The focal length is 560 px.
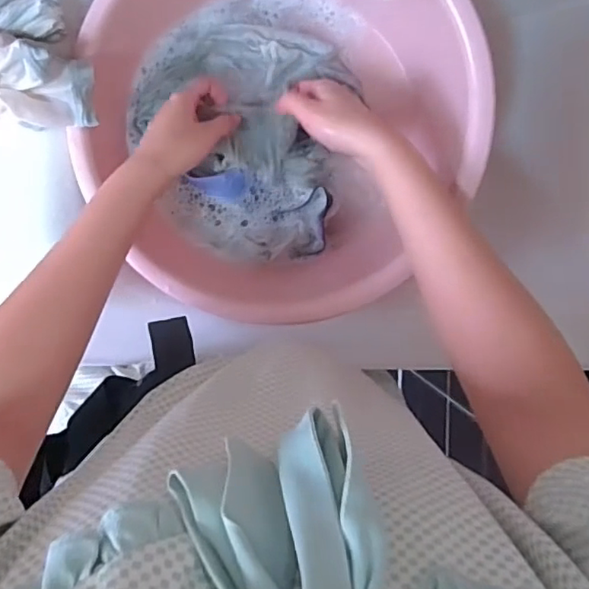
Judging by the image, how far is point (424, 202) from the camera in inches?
15.81

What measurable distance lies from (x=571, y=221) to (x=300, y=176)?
0.28m

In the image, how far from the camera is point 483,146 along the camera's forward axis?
423 millimetres

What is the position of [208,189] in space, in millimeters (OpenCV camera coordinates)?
(-85, -106, 534)

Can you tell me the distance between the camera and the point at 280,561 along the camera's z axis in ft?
0.74

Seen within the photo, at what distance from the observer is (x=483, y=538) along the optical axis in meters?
0.25

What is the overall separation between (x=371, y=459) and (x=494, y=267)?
0.16 m

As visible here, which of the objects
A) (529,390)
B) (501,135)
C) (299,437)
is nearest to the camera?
(299,437)

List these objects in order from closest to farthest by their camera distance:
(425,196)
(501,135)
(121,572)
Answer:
(121,572) → (425,196) → (501,135)

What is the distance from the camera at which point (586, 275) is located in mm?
584

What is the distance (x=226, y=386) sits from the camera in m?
0.36

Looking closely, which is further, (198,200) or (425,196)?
(198,200)

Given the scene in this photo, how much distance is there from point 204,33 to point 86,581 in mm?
472

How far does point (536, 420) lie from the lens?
0.36 metres

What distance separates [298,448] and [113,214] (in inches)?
8.86

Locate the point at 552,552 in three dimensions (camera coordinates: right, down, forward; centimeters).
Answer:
(10.6, 10.4, 26.1)

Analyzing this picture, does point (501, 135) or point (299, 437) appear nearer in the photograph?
point (299, 437)

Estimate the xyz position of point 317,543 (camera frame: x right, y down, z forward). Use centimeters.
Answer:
(0.7, 8.5, 21.4)

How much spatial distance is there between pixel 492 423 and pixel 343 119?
240 millimetres

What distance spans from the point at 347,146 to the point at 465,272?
0.13 m

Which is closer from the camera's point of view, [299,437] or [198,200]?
[299,437]

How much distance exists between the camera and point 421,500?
10.53 inches

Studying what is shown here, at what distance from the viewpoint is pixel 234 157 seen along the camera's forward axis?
521 mm
